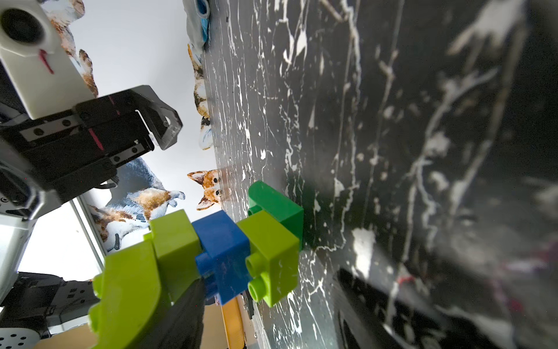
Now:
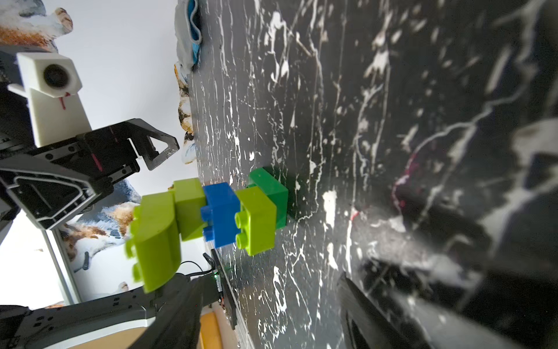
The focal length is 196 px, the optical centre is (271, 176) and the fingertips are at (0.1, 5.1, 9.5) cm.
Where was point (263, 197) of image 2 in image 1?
[276, 226]
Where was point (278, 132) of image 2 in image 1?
[293, 132]
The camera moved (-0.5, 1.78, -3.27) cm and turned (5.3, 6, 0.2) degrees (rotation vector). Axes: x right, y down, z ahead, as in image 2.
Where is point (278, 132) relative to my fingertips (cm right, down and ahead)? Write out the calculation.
Same point in image 1: (293, 132)
Lens distortion: small
Corrected for the turn = (293, 132) rotated by (-5.3, -6, -0.2) degrees = (272, 151)
Parallax in y = 151 − 132 = 19 px
Pixels from centre = 151 − 176 = -25 px
Depth = (focal length × move down − pixels from centre × move ahead) / parallax = (196 × 1.78 − (-25) × (-3.27)) / 19 = (348.88 − 81.75) / 19 = 267.13 / 19 = 14.1 cm
Right of the camera ≈ 0.5 cm
Down from the camera ≈ -3.0 cm
Offset = (right, down, depth) − fingertips = (0.5, -3.0, 14.1) − (0.1, 5.1, 9.5) = (0.4, -8.1, 4.6) cm
Is that point where the fingertips would close? no
